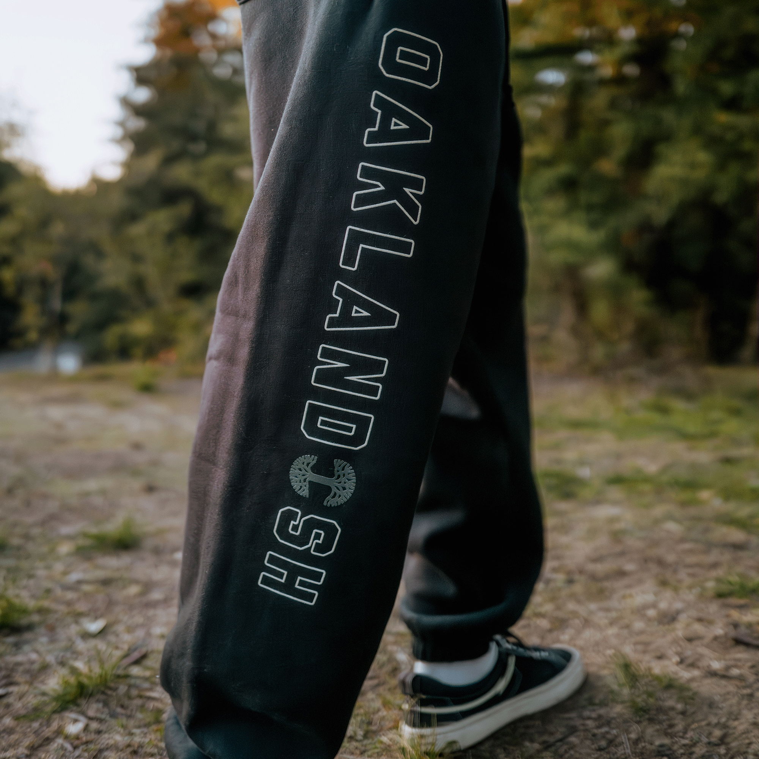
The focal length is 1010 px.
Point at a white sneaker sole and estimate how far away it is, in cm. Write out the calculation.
Position in the image: (504, 709)
Opposite edges: (405, 738), (584, 673)
Size in pixels = √((584 - 405)² + (738 - 673)²) = 190 px
True size ≈ 26.0 cm
Depth = focal length × true size / size in pixels = 1010 × 26.0 / 190 = 138.2 cm
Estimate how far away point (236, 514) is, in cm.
114.8
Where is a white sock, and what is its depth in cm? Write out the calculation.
Position in the image: (460, 668)
Opposite edges: (414, 671), (497, 660)
Size in pixels = √((497 - 414)² + (671 - 660)²) = 84 px
True size ≈ 11.3 cm
Depth = focal length × true size / size in pixels = 1010 × 11.3 / 84 = 135.9 cm
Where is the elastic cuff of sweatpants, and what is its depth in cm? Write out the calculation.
Position in the image: (456, 632)
Opposite edges: (413, 638), (517, 618)
Size in pixels = √((517 - 413)² + (638 - 618)²) = 106 px
True size ≈ 13.9 cm
Depth = focal length × true size / size in pixels = 1010 × 13.9 / 106 = 132.4 cm
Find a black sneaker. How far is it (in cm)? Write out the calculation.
Position in the image: (489, 694)
Opposite edges: (401, 726), (580, 661)
Size in pixels = √((580 - 401)² + (726 - 661)²) = 190 px
True size ≈ 25.9 cm
Depth = focal length × true size / size in pixels = 1010 × 25.9 / 190 = 137.7 cm
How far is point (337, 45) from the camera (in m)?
1.12
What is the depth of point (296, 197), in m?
1.13
